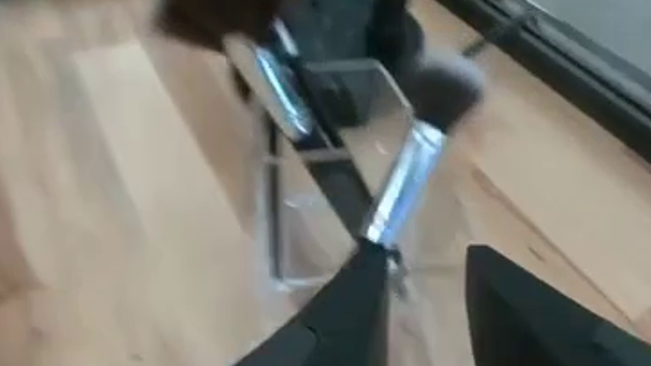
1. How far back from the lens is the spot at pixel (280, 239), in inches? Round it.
That's 11 in.
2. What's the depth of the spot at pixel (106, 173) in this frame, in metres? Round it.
Roughly 0.32 m from the viewpoint.
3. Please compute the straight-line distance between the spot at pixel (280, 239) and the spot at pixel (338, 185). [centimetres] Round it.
Roughly 6 cm.
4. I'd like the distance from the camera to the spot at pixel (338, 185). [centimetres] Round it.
Depth: 23 cm.
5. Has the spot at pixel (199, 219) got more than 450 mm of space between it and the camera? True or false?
False
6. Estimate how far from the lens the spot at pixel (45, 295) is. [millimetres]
262 mm from the camera.
